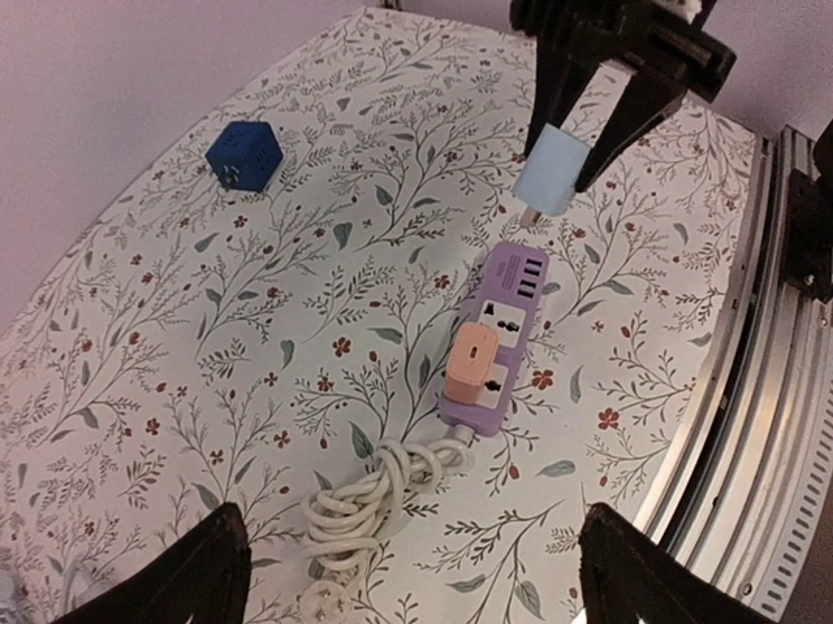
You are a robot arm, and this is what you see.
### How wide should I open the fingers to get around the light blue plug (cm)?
About 2.7 cm.

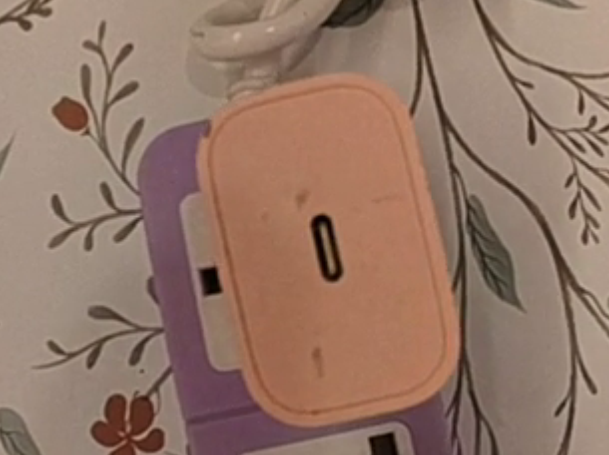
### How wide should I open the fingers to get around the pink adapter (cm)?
About 2.7 cm.

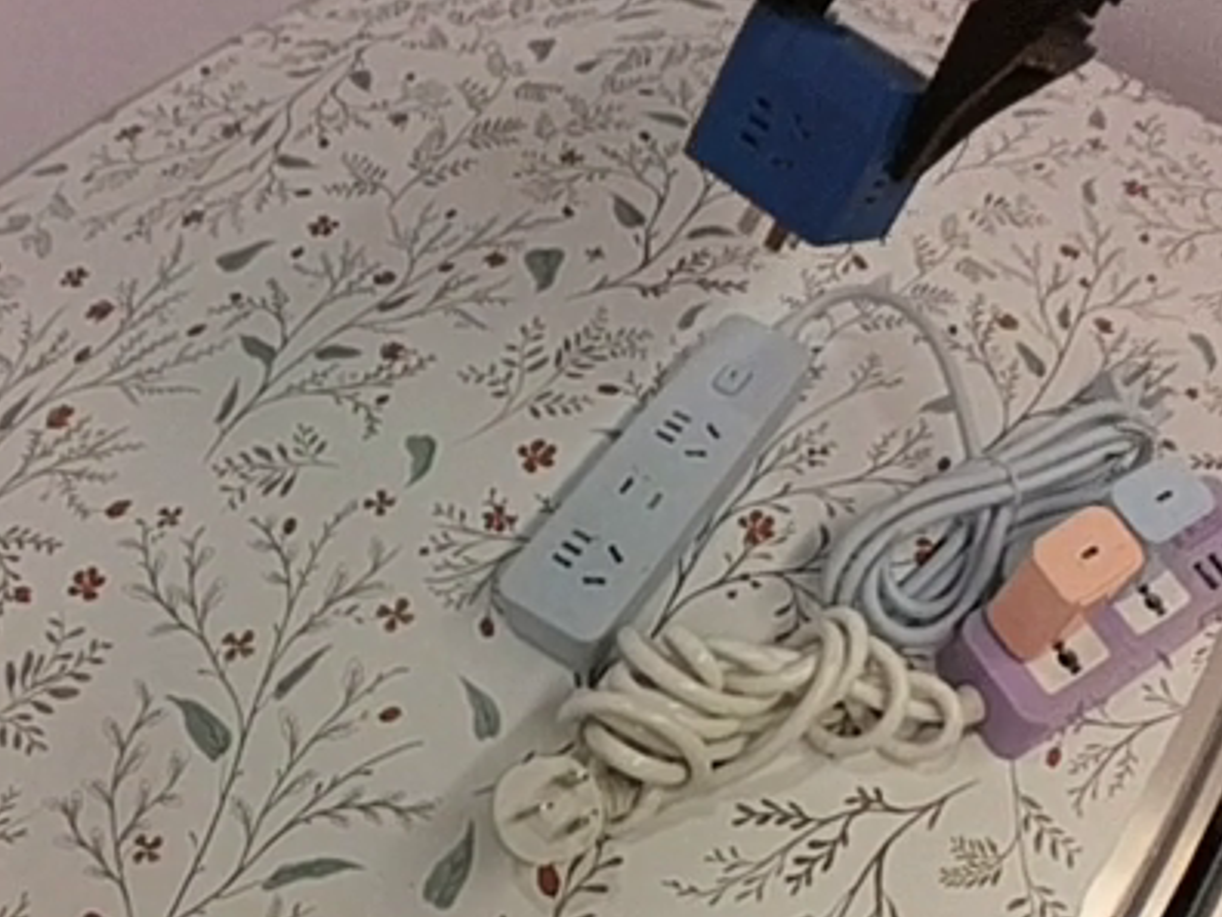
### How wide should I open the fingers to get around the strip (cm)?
About 5.0 cm.

